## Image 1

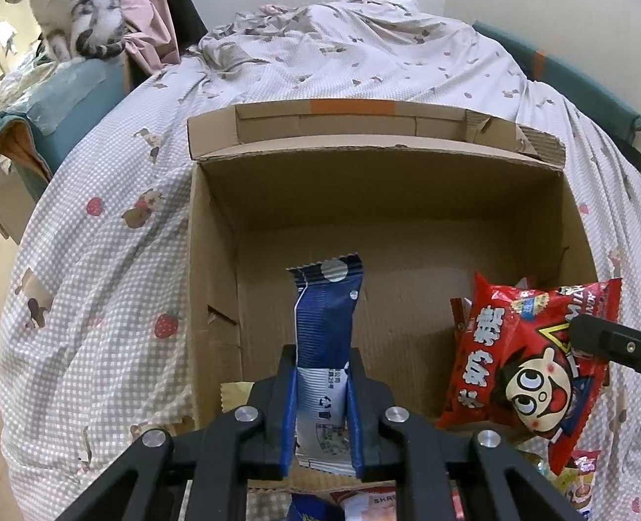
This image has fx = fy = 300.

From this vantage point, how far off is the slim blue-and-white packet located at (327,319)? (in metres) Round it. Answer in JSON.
{"estimate_m": 0.10}

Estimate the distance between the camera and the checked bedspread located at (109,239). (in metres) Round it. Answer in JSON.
{"estimate_m": 0.27}

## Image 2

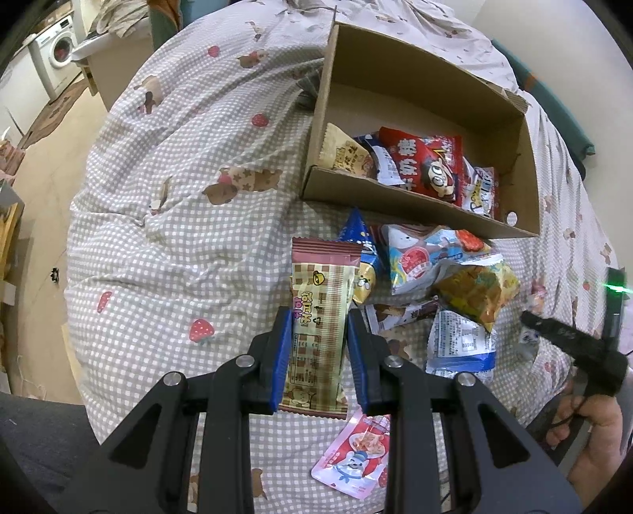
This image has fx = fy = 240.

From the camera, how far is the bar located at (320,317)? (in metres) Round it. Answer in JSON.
{"estimate_m": 0.12}

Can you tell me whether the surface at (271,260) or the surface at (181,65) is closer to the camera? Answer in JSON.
{"estimate": "surface at (271,260)"}

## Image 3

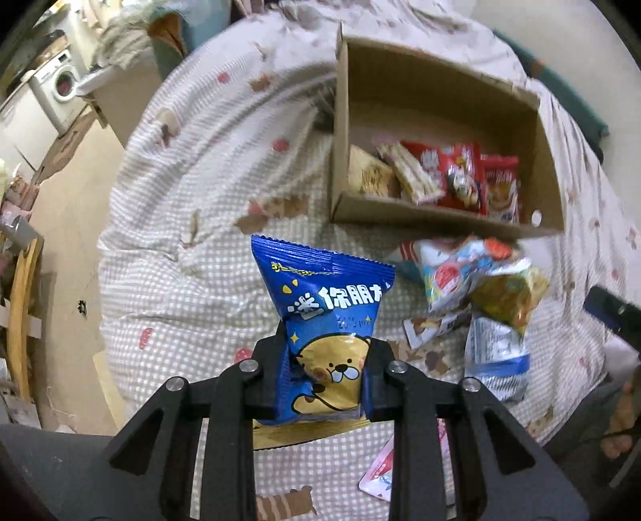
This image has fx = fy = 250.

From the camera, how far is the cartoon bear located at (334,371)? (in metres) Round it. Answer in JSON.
{"estimate_m": 0.09}

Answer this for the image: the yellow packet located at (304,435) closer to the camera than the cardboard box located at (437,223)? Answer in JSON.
{"estimate": true}

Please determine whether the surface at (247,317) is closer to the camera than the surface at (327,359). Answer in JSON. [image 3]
{"estimate": false}

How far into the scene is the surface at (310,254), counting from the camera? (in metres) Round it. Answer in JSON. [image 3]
{"estimate_m": 0.11}

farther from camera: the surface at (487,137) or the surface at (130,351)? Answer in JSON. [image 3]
{"estimate": "surface at (487,137)"}

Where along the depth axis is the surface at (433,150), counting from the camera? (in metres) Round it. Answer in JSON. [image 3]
{"estimate_m": 0.24}

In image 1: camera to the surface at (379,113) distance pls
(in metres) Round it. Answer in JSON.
{"estimate_m": 0.32}

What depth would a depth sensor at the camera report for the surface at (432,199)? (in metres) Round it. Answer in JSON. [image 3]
{"estimate_m": 0.22}

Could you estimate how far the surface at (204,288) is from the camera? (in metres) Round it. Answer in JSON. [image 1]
{"estimate_m": 0.16}

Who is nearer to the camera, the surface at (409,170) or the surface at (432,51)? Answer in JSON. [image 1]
{"estimate": "surface at (409,170)"}

